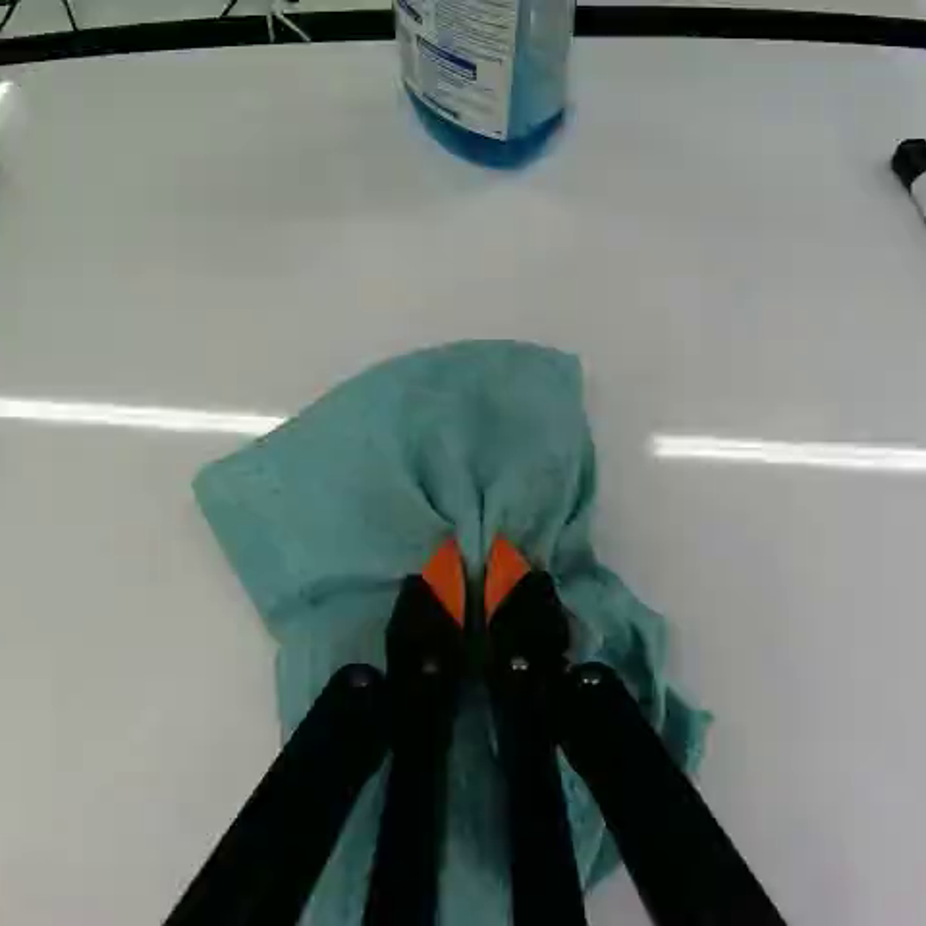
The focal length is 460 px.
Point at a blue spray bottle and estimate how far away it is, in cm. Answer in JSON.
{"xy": [489, 76], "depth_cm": 23.8}
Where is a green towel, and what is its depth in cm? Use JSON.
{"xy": [413, 465], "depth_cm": 18.4}
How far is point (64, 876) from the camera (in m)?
0.182
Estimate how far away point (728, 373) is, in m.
0.240
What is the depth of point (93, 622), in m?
0.213
